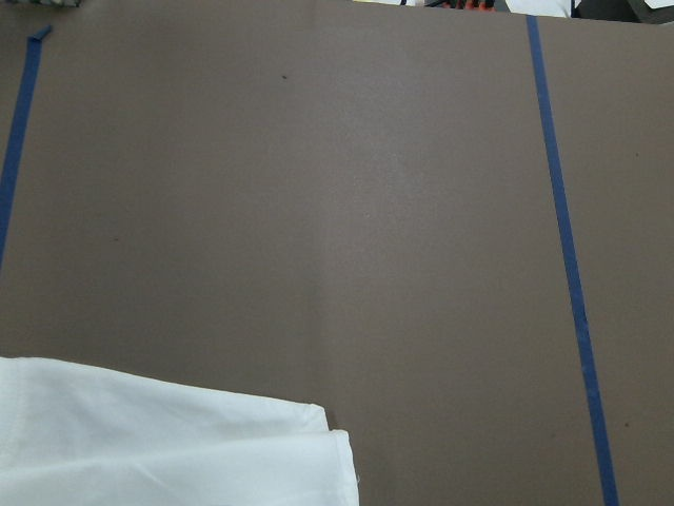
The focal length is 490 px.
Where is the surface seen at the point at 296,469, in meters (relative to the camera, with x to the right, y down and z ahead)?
(-0.025, 0.131, 0.292)

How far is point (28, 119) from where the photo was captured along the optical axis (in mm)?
344

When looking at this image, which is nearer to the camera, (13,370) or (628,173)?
(13,370)

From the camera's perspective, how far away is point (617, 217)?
0.380m

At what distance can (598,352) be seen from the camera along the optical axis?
0.344 meters

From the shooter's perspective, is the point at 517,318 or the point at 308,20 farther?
the point at 308,20

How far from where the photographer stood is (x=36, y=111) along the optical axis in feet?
1.136

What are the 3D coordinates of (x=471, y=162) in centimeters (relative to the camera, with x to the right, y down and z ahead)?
(10.3, -6.9, 37.9)

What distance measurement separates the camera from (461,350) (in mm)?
332

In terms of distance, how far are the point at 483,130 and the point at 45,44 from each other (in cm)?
34.1

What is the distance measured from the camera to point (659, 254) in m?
0.375

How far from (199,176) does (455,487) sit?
0.268 metres

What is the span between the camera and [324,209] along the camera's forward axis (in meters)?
0.351

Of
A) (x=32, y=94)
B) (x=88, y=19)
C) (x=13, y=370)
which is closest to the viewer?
(x=13, y=370)

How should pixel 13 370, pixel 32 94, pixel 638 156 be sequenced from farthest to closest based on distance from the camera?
1. pixel 638 156
2. pixel 32 94
3. pixel 13 370

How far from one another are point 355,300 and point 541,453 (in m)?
0.157

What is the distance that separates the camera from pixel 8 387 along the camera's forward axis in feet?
0.947

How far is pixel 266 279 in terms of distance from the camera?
1.084 feet

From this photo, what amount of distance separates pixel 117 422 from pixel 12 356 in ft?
0.252

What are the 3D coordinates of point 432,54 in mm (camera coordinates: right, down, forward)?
(78, -164, 406)

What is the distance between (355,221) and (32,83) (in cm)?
25.5

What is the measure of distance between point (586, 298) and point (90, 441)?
1.124 feet

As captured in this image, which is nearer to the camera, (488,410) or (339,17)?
(488,410)
